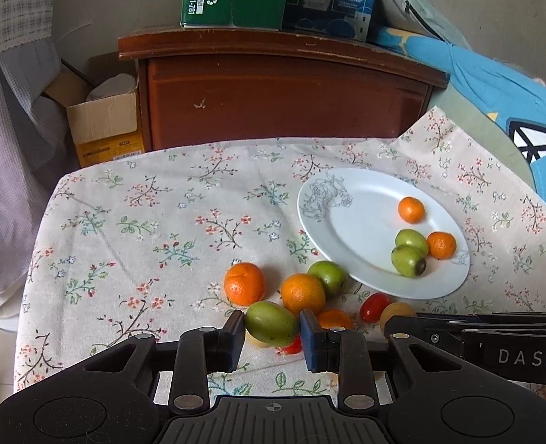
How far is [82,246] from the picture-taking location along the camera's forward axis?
0.239 meters

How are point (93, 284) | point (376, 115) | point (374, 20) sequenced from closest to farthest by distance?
point (93, 284), point (376, 115), point (374, 20)

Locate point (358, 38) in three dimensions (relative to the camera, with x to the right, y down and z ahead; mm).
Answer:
(177, -389, 507)

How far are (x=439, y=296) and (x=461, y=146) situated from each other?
0.961 ft

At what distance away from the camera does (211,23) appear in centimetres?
26.8

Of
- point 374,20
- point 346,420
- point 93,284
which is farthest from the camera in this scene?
point 374,20

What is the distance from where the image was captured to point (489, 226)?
34.6 centimetres

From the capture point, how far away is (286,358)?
18.7 cm

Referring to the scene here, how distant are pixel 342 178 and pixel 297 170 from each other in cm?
5.9

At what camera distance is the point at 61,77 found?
1.370ft

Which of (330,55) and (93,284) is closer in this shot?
(93,284)

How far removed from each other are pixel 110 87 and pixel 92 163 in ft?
0.649

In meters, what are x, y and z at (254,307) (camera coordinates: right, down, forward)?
(-0.010, 0.044, 0.146)

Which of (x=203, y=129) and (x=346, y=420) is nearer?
(x=346, y=420)

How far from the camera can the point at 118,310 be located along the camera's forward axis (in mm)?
198

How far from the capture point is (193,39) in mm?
268

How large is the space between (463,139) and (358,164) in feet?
0.624

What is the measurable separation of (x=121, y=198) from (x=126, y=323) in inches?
6.41

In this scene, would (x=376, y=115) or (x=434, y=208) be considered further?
(x=376, y=115)

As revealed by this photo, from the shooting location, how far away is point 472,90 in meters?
0.354

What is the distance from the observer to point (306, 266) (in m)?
0.259

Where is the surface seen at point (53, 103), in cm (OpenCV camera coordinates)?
(-36.4, -20.8, 35.5)

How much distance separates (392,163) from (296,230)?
0.237 metres
